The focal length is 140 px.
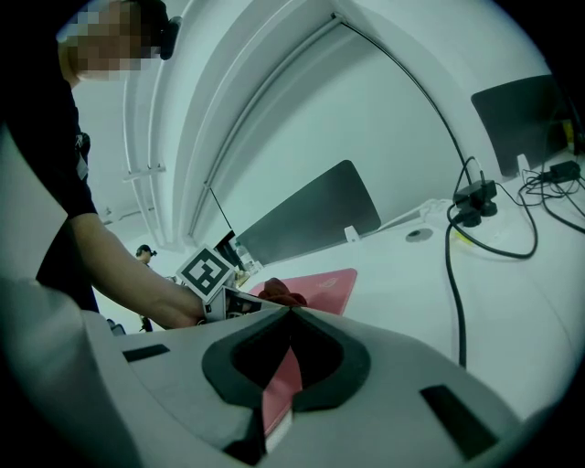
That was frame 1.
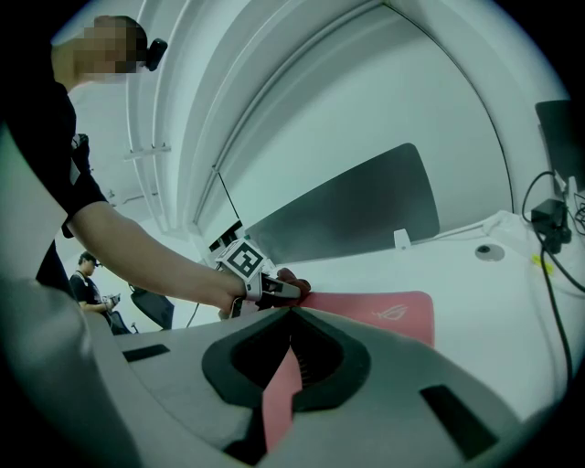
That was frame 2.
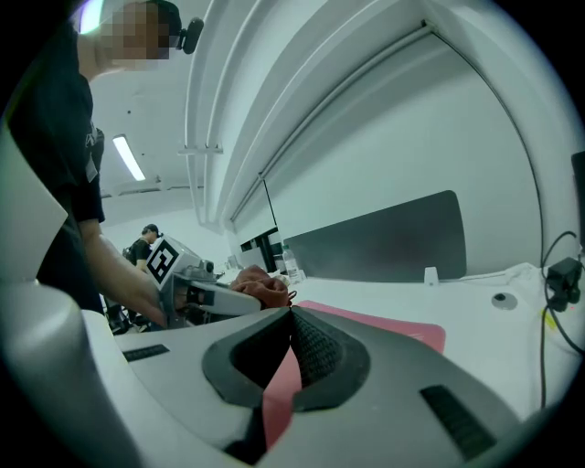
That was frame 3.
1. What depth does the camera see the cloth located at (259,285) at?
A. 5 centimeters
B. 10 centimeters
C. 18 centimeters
C.
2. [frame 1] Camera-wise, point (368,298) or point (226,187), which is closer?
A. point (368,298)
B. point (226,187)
A.
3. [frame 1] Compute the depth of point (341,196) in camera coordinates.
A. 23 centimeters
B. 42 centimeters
B.
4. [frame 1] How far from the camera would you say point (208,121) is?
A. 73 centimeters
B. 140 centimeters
A.
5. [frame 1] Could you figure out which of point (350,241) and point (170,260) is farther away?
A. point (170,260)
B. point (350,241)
A.
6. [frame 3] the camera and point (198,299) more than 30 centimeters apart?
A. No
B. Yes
A.
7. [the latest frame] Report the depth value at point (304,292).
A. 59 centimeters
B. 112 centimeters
A.
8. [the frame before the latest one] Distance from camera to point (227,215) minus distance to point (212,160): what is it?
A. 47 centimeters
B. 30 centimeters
B.
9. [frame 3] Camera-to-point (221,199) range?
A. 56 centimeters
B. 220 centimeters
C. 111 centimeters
B.
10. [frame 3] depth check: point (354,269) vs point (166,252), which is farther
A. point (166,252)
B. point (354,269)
B.
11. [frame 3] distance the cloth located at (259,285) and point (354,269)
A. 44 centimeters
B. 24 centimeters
A.
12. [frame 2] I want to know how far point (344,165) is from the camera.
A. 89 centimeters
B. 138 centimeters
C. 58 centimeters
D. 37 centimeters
C.
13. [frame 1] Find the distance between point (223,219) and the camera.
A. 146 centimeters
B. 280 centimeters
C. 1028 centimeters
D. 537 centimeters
A.
